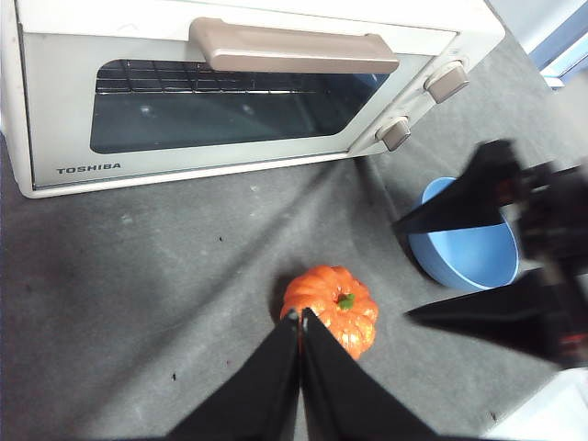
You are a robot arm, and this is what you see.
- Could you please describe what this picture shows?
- A dark, blurry gripper reaches over a grey surface that holds a white toaster oven, a small orange pumpkin and a blue bowl.
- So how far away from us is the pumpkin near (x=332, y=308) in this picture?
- The range from the camera to the pumpkin near (x=332, y=308) is 13.6 inches.
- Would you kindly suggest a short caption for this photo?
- Gripper above a pumpkin near an oven
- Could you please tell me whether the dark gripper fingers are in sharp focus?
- No, they look blurry.
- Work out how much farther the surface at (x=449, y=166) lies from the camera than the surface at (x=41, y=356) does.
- The surface at (x=449, y=166) is farther from the camera than the surface at (x=41, y=356) by 12.6 inches.
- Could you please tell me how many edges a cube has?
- A cube has 12 edges.
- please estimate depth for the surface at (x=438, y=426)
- From where the picture was taken, the surface at (x=438, y=426) is about 15.5 inches away.
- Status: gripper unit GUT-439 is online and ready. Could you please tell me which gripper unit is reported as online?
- GUT-439
